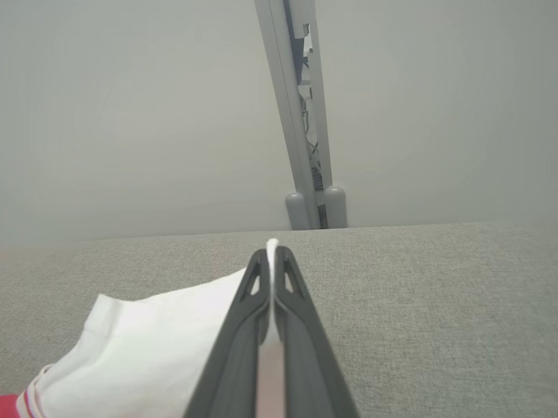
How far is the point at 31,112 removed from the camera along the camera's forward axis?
1.652 ft

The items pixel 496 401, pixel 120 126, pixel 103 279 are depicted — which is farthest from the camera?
pixel 120 126

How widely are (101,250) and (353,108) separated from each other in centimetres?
39.9

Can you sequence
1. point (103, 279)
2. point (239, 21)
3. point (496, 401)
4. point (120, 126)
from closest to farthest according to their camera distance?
point (496, 401) → point (103, 279) → point (239, 21) → point (120, 126)

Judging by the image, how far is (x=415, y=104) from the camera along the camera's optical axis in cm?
41.3

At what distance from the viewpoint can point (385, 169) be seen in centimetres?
48.9

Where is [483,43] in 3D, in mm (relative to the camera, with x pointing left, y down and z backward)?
(-251, -203, -351)

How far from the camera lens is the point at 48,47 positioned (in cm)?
42.3

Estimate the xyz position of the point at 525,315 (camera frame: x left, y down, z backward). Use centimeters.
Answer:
(-15.4, 6.6, -17.9)

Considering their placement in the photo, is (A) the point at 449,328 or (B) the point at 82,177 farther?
(B) the point at 82,177

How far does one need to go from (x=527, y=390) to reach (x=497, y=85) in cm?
38.0

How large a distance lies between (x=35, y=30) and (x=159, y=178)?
0.297 m

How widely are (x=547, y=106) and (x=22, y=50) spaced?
781mm

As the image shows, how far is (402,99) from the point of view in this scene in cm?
41.3

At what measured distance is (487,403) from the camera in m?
0.145

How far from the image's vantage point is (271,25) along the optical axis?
38.0 cm

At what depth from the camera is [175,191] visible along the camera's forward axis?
22.67 inches

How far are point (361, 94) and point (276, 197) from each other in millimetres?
232

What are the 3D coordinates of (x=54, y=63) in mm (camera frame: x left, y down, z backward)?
(366, -238, -439)

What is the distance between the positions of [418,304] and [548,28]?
37.4 centimetres

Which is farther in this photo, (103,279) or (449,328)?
(103,279)

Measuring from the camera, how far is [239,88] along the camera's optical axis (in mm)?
436

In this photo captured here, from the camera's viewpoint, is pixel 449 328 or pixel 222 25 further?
pixel 222 25
